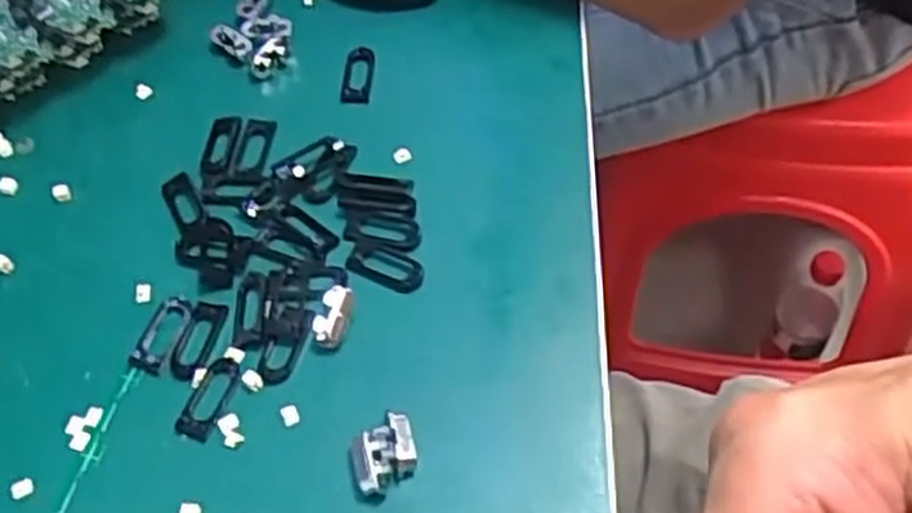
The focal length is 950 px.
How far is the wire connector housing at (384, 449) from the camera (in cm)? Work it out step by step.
Edges: (385, 415), (385, 493)
Actual size: about 2.4 cm
Size in pixels = 493 - 415 = 78 px
Depth = focal length * actual size / size in pixels = 950 * 2.4 / 78 = 29.2 cm
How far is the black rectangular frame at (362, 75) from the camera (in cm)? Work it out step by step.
Edges: (362, 46), (353, 104)
Actual size: about 2.4 cm
Size in pixels = sqrt((362 - 353)^2 + (104 - 46)^2) = 59 px
Depth = focal length * actual size / size in pixels = 950 * 2.4 / 59 = 38.6 cm
